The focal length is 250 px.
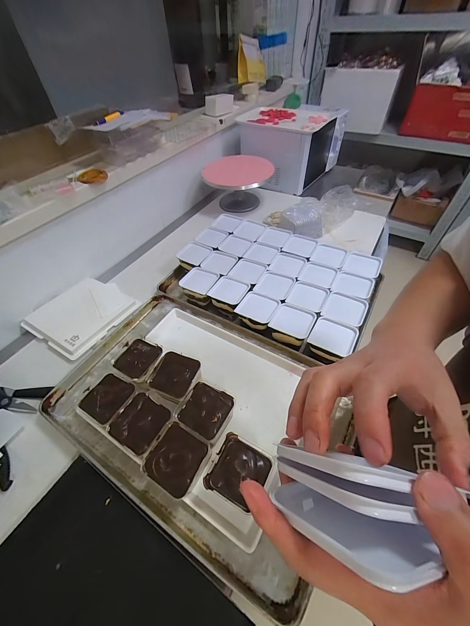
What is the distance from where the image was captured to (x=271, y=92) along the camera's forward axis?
1372 millimetres

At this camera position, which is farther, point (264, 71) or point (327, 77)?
point (327, 77)

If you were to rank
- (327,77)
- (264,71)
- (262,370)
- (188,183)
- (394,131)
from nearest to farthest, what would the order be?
(262,370)
(188,183)
(264,71)
(327,77)
(394,131)

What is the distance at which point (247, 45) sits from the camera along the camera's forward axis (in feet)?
3.412

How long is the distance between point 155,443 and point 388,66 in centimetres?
223.7

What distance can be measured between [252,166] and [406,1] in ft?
4.545

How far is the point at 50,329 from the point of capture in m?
0.669

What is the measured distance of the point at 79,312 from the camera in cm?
71.9

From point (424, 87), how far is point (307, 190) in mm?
1063

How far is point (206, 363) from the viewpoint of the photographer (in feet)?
2.009

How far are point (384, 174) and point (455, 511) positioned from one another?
251.5cm

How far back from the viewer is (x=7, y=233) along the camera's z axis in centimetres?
62.4

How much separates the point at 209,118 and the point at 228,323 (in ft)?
2.898

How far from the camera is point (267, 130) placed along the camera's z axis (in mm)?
1056

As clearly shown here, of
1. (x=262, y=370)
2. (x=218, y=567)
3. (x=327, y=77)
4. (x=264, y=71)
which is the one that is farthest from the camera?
(x=327, y=77)

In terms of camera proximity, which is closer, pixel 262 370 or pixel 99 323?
pixel 262 370

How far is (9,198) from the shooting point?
642 millimetres

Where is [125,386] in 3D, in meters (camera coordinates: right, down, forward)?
(-0.218, 0.146, 0.509)

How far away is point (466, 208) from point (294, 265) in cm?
183.1

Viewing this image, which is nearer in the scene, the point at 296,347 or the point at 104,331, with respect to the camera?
the point at 296,347

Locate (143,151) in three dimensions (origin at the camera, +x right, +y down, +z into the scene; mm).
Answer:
(-290, -515, 812)

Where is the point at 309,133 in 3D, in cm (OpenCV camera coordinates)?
(29.8, -72.0, 102.3)

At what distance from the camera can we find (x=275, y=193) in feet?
3.974
